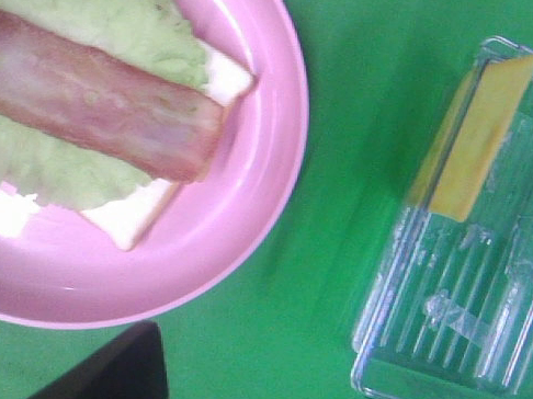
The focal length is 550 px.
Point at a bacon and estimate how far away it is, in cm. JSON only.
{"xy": [58, 87], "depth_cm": 25.3}
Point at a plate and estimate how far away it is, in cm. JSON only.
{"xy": [61, 274], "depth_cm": 27.6}
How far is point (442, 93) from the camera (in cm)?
33.1
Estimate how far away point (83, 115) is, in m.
0.257
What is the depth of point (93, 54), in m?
0.257
